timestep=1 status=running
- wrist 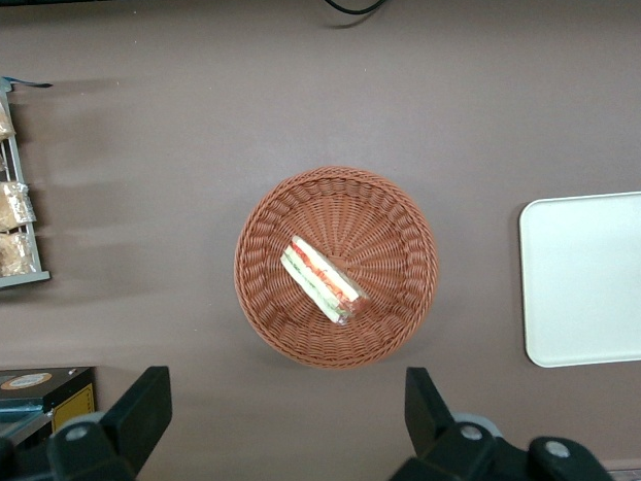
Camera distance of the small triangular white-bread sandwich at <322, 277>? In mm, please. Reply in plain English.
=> The distance from the camera to the small triangular white-bread sandwich at <322, 277> is 538 millimeters.
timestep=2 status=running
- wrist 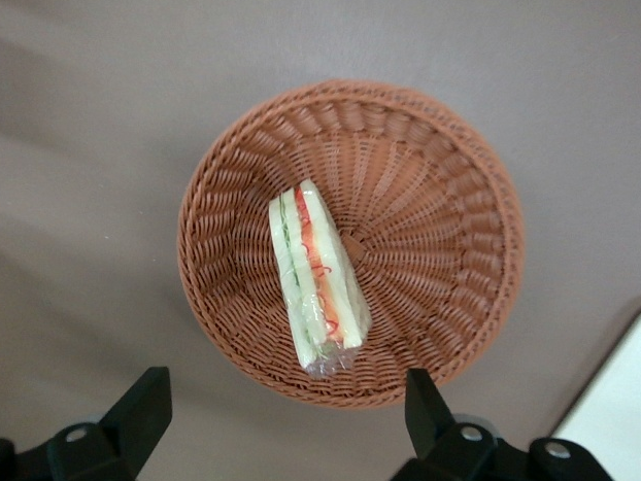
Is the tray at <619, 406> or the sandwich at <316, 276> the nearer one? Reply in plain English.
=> Of the tray at <619, 406> and the sandwich at <316, 276>, the shallower in depth is the sandwich.
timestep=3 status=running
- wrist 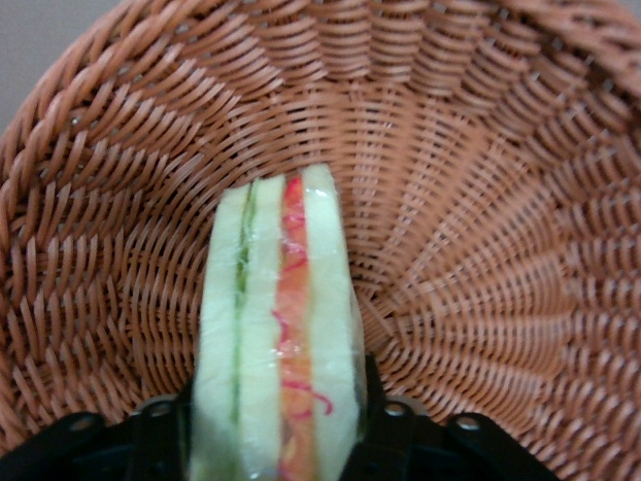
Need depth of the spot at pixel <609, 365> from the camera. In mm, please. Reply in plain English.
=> The spot at pixel <609, 365> has a depth from the camera of 180 millimeters.
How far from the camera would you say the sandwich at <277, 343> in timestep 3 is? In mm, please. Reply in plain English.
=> Along the camera's viewing axis, the sandwich at <277, 343> in timestep 3 is 118 millimeters out.
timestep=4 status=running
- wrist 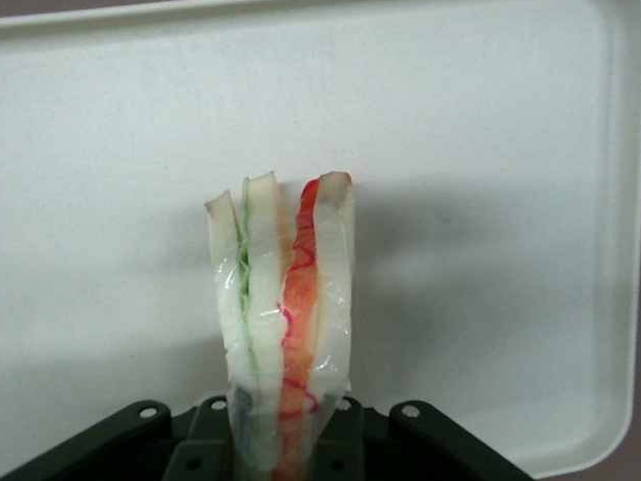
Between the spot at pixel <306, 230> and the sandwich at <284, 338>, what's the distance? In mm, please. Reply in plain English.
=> The vector from the spot at pixel <306, 230> to the sandwich at <284, 338> has a length of 37 millimeters.
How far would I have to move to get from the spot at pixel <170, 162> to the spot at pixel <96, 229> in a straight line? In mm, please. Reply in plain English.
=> The straight-line distance between the spot at pixel <170, 162> and the spot at pixel <96, 229> is 47 millimeters.
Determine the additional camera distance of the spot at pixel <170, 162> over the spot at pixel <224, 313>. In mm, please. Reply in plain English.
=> The additional distance from the camera to the spot at pixel <170, 162>, beyond the spot at pixel <224, 313>, is 57 millimeters.
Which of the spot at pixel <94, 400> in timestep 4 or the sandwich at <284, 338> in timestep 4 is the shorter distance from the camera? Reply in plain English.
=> Of the sandwich at <284, 338> in timestep 4 and the spot at pixel <94, 400> in timestep 4, the one nearer the lens is the sandwich at <284, 338> in timestep 4.
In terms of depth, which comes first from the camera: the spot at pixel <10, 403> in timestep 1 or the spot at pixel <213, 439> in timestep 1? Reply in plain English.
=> Between the spot at pixel <10, 403> in timestep 1 and the spot at pixel <213, 439> in timestep 1, the lens is nearest to the spot at pixel <10, 403> in timestep 1.
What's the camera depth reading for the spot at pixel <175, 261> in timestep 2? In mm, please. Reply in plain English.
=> The camera sees the spot at pixel <175, 261> in timestep 2 at a depth of 410 millimeters.
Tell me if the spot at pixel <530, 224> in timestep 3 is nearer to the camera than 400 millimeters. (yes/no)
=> Yes
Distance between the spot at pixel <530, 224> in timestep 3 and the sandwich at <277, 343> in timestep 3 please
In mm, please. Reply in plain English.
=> The segment joining the spot at pixel <530, 224> in timestep 3 and the sandwich at <277, 343> in timestep 3 has a length of 131 millimeters.
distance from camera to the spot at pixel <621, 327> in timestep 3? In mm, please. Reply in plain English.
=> Looking through the camera, the spot at pixel <621, 327> in timestep 3 is about 175 millimeters away.
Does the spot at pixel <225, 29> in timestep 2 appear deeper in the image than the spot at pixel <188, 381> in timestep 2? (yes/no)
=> No
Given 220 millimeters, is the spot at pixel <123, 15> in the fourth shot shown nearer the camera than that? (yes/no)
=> Yes
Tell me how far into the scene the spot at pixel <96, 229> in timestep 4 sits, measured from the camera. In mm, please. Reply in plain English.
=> The camera sees the spot at pixel <96, 229> in timestep 4 at a depth of 186 millimeters.
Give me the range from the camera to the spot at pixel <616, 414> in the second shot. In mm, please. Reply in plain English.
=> Along the camera's viewing axis, the spot at pixel <616, 414> in the second shot is 418 millimeters out.
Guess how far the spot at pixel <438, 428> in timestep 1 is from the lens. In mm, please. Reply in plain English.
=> The camera is separated from the spot at pixel <438, 428> in timestep 1 by 111 millimeters.
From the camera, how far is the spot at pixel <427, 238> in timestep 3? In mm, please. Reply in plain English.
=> The distance between the lens and the spot at pixel <427, 238> in timestep 3 is 182 millimeters.
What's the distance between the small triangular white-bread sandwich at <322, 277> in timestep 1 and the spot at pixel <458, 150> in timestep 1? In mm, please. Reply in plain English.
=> The small triangular white-bread sandwich at <322, 277> in timestep 1 and the spot at pixel <458, 150> in timestep 1 sit about 295 millimeters from each other.
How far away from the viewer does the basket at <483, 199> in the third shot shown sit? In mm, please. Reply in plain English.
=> The depth of the basket at <483, 199> in the third shot shown is 178 millimeters.
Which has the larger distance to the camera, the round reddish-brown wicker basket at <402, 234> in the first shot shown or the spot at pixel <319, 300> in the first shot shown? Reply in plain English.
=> Between the round reddish-brown wicker basket at <402, 234> in the first shot shown and the spot at pixel <319, 300> in the first shot shown, the one lying at greater depth is the round reddish-brown wicker basket at <402, 234> in the first shot shown.
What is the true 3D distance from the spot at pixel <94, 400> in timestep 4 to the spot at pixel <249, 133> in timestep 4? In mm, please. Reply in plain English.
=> The segment joining the spot at pixel <94, 400> in timestep 4 and the spot at pixel <249, 133> in timestep 4 has a length of 155 millimeters.
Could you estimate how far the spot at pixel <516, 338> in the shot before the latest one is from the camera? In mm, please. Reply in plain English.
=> The z-distance from the camera to the spot at pixel <516, 338> in the shot before the latest one is 191 millimeters.
